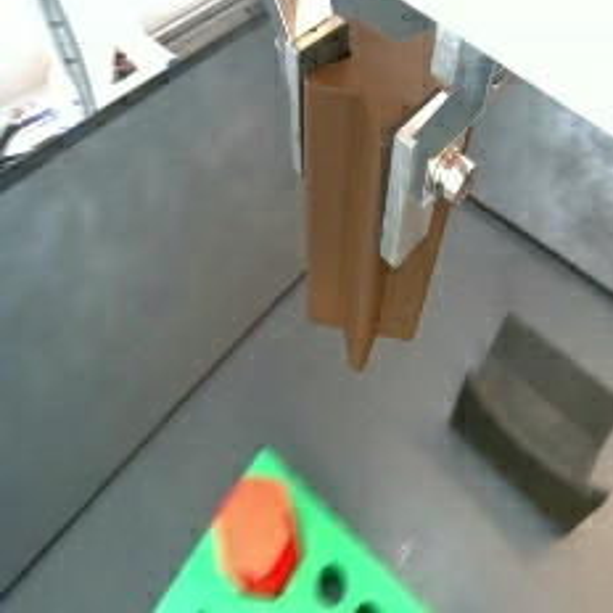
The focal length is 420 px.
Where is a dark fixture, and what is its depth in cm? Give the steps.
Pixel: (542, 413)
Endpoints: (469, 373), (593, 468)
Apparent span = sqrt((593 - 469)^2 + (468 - 373)^2) = 156 px
Real span: about 14.2 cm
Distance from the camera = focal length * real span / apparent span = 420 * 14.2 / 156 = 38.2 cm
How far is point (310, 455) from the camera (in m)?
0.397
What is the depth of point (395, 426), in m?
0.409
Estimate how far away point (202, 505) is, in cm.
37.6
